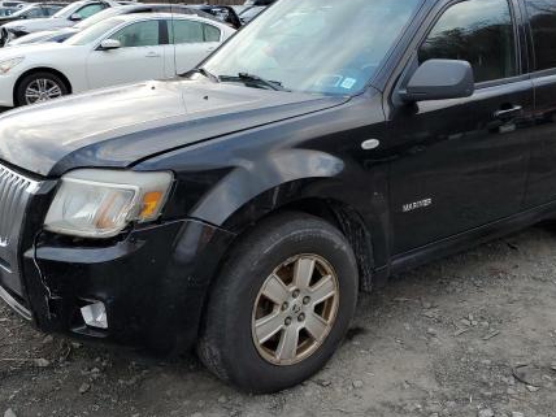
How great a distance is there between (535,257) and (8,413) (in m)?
3.41

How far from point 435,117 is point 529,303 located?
4.48 feet

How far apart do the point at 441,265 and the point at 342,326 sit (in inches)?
58.4

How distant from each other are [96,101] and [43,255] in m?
1.11

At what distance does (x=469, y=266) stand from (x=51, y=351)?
263cm

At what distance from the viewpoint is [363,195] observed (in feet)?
10.3

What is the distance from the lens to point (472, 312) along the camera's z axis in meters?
3.83

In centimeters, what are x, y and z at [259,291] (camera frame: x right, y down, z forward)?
(-8, 35, 285)

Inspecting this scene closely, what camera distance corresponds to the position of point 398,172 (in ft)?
10.7

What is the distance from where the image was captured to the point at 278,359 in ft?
9.89

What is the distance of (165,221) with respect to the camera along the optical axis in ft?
8.52

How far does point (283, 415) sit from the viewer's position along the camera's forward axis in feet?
9.68

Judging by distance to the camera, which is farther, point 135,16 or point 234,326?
point 135,16

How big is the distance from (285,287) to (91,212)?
89cm

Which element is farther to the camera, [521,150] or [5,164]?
[521,150]

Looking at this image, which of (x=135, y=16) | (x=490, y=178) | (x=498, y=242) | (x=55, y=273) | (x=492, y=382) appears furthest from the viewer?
(x=135, y=16)

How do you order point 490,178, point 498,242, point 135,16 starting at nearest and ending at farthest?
point 490,178 < point 498,242 < point 135,16

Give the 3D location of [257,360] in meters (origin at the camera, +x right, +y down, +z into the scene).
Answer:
(-0.08, 0.65, 2.93)

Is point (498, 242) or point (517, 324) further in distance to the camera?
point (498, 242)

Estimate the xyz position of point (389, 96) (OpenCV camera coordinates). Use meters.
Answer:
(0.54, -0.55, 3.22)

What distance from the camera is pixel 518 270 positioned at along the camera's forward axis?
14.4 ft

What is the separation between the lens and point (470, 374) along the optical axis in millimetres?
3212

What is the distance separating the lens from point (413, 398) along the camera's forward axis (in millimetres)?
3040
